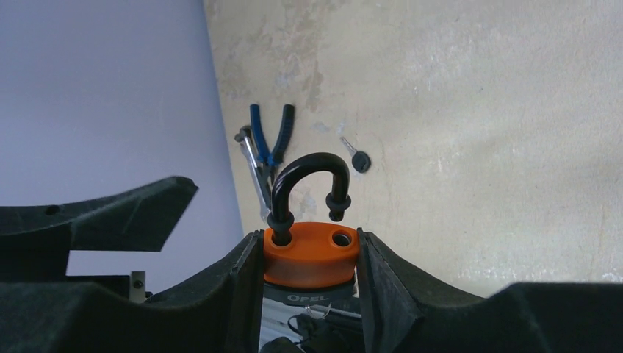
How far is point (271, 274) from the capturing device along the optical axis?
0.428 ft

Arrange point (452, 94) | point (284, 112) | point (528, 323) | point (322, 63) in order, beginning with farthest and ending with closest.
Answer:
point (284, 112), point (322, 63), point (452, 94), point (528, 323)

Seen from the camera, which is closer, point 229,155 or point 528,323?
point 528,323

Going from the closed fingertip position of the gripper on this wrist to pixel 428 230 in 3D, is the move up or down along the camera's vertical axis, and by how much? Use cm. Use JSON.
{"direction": "down", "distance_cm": 2.5}

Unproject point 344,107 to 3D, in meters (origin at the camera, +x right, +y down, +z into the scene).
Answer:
(0.038, -0.101, 0.448)

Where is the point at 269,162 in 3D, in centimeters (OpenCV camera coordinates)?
(-8.2, -2.9, 55.8)

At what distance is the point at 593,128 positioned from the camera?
0.854 feet

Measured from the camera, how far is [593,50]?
0.255 metres

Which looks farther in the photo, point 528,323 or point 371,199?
point 371,199

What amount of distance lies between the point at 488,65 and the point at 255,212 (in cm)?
48.1

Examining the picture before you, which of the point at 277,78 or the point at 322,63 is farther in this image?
the point at 277,78

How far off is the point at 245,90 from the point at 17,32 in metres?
0.368

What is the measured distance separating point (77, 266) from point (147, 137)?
9.97 inches

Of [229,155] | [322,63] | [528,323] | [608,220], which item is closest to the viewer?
[528,323]

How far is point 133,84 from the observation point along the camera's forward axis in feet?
2.021

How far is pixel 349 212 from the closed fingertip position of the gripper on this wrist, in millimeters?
321

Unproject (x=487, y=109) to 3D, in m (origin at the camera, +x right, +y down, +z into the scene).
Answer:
(0.170, -0.070, 0.316)

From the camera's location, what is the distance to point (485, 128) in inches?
12.56

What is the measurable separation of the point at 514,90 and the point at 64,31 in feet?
2.307

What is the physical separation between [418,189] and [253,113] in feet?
1.144

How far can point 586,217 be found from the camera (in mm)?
270

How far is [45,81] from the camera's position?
526mm

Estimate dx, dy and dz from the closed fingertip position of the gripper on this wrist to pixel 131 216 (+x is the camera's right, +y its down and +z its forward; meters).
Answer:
(-0.103, -0.015, 0.034)

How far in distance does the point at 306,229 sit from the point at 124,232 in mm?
121

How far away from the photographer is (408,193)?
39.0 centimetres

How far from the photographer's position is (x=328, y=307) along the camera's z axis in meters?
0.519

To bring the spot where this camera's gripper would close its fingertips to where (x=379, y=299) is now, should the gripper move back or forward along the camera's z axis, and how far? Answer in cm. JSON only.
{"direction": "back", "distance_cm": 4.6}
